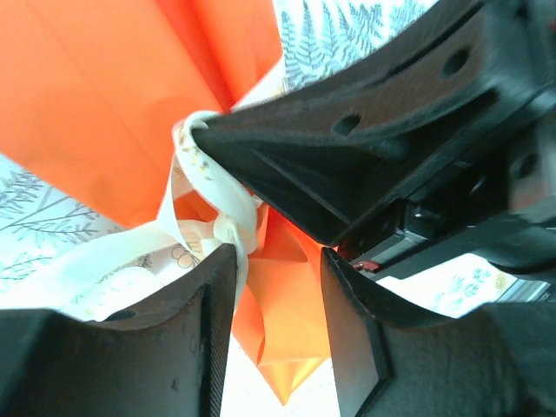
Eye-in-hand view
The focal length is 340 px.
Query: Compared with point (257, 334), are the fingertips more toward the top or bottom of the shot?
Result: Top
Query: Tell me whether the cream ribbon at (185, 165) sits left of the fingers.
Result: Yes
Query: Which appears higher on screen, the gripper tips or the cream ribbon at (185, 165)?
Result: The cream ribbon at (185, 165)
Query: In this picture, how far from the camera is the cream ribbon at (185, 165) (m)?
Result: Around 0.138 meters
